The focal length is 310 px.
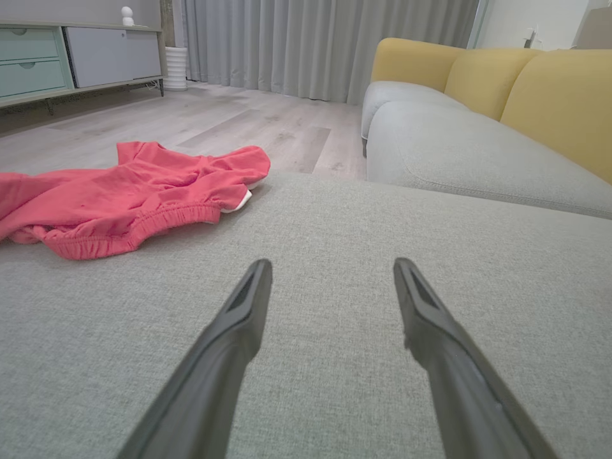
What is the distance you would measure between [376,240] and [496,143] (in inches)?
29.12

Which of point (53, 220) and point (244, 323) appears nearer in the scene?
point (244, 323)

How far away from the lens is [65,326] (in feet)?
0.653

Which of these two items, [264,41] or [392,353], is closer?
[392,353]

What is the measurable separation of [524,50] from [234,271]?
187.3 cm

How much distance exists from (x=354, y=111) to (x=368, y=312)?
312.2 centimetres

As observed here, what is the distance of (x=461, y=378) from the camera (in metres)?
0.062

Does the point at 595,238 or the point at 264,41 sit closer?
the point at 595,238

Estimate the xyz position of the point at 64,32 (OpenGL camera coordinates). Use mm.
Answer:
(-1295, 1062, -1751)

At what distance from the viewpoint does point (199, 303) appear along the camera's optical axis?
0.218 m

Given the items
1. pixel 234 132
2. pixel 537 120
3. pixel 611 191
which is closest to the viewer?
pixel 611 191

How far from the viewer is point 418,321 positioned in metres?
0.078

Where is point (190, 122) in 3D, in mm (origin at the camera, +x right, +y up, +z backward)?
(-745, 696, -2111)

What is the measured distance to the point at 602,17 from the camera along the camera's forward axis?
1.270 meters

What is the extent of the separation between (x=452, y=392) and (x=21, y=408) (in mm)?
208

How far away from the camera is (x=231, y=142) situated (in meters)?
1.811

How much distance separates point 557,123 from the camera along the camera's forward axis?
1024mm

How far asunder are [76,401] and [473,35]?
381.6cm

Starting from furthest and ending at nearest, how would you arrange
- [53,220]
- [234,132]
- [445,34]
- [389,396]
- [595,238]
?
1. [445,34]
2. [234,132]
3. [595,238]
4. [53,220]
5. [389,396]

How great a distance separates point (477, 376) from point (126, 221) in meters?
0.276

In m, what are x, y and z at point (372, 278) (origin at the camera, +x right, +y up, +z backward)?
(0.054, -0.040, -0.245)

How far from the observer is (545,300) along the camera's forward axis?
232 millimetres

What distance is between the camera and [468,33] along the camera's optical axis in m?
3.030
